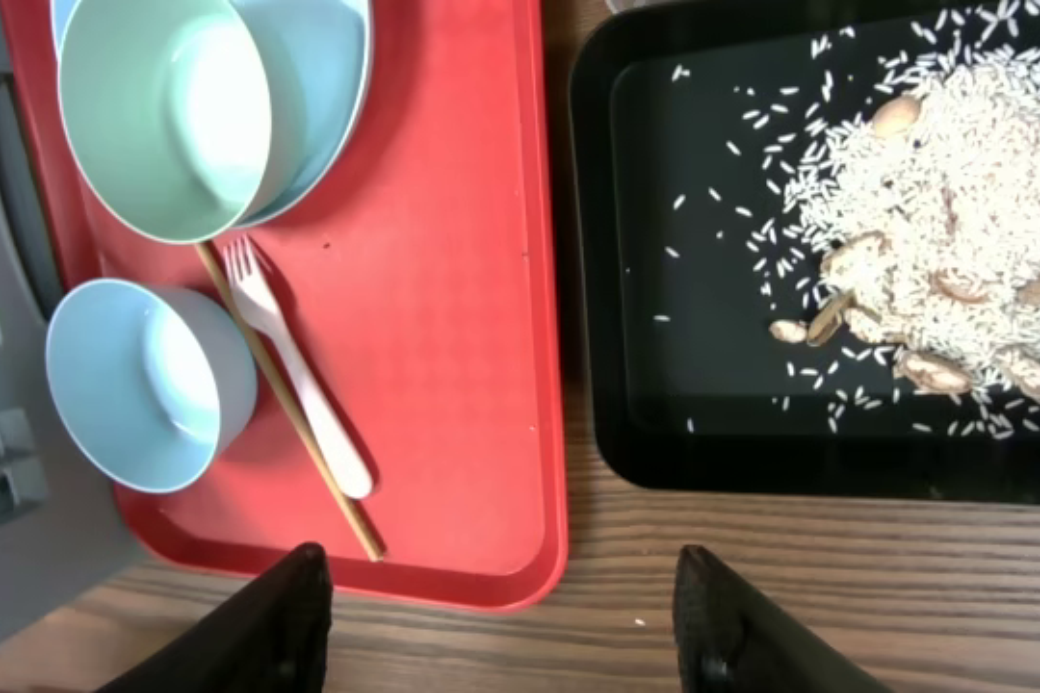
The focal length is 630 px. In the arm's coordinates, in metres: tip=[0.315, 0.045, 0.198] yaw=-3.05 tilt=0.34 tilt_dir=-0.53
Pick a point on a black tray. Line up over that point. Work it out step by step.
Black tray: at (696, 432)
Where the gripper would land: (626, 322)
Offset right in the picture ≈ 0.035 m
Offset up in the picture ≈ -0.050 m
Picture right, in the arm's axes = (cos(yaw), sin(yaw)) = (cos(-3.05), sin(-3.05)) = (-0.996, -0.091)
Picture up, in the arm's axes = (-sin(yaw), cos(yaw)) = (0.091, -0.996)
Move = offset right × picture right + offset up × picture up = 0.035 × (-0.996, -0.091) + (-0.050) × (0.091, -0.996) = (-0.039, 0.047) m
Goal = tip + move = (0.315, 0.045) + (-0.039, 0.047) = (0.276, 0.092) m
Distance to move = √((-0.039)² + 0.047²) = 0.061 m
Lined up to begin with (within 0.02 m)? 0.061 ≥ 0.02, so no
